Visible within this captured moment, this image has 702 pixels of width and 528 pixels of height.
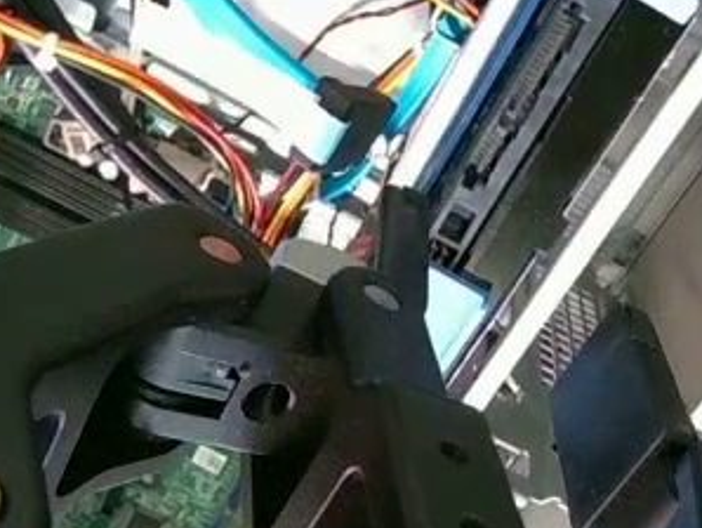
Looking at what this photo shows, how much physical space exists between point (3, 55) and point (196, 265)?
231mm

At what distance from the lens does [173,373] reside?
0.356ft

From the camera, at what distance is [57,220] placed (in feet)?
1.180

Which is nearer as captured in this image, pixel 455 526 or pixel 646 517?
pixel 455 526

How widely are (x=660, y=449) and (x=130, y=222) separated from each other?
0.238 feet

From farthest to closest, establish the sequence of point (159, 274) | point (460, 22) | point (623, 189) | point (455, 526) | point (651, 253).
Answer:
point (651, 253)
point (460, 22)
point (623, 189)
point (159, 274)
point (455, 526)

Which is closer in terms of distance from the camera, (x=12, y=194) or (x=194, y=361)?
(x=194, y=361)

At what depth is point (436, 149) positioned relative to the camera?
7.71 inches

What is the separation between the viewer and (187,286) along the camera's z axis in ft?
0.336

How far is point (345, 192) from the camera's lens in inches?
11.24

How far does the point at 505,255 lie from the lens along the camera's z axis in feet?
0.647

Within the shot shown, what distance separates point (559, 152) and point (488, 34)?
2.7cm

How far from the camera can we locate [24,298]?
90 millimetres

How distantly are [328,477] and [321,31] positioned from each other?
261 mm

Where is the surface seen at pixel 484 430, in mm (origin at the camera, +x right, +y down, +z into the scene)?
(14, 17, 94)

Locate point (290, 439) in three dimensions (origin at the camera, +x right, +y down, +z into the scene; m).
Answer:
(-0.007, 0.022, 0.114)

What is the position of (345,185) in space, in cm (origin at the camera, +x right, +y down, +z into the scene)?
(-0.1, -2.3, 28.2)

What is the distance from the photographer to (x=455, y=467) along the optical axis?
0.086m

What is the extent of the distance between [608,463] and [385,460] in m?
0.054

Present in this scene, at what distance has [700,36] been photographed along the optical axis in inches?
6.88

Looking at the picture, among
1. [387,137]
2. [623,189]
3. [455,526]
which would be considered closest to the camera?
[455,526]

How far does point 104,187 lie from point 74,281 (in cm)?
26.5

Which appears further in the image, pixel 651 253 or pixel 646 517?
pixel 651 253
